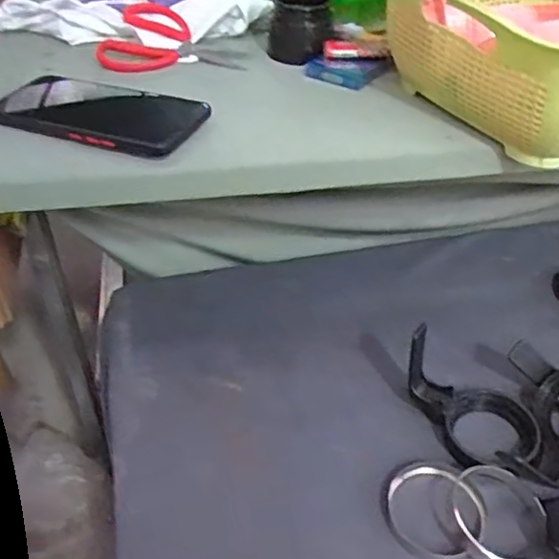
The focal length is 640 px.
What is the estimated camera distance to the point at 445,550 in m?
0.456

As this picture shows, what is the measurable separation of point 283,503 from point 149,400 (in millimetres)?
143

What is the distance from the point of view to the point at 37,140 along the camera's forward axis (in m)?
0.508

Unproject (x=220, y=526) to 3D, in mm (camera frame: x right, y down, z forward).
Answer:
(-44, 184, 486)

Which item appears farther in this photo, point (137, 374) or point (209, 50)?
point (209, 50)

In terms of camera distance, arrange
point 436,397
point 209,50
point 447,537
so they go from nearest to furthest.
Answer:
point 447,537 < point 436,397 < point 209,50

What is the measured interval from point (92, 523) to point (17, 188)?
48.2cm

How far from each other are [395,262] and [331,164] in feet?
0.657

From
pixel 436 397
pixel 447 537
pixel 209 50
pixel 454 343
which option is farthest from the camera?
pixel 209 50

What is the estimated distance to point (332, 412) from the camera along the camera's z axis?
544 millimetres

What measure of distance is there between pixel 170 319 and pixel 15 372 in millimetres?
614

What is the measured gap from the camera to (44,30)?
0.659m

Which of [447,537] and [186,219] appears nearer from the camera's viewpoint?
[447,537]

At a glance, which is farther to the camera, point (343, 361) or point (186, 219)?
point (186, 219)

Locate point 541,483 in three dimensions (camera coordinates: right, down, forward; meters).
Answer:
(0.199, 0.155, 0.489)

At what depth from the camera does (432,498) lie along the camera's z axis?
487 mm

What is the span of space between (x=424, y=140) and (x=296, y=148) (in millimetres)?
108

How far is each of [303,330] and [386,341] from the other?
0.077 metres

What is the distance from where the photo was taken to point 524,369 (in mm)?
545

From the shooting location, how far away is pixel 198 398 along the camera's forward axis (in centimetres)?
55.9

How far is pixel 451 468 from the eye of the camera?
0.504 metres

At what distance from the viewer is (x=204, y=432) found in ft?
1.769

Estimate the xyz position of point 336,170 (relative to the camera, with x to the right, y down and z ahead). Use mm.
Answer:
(46, -87, 506)
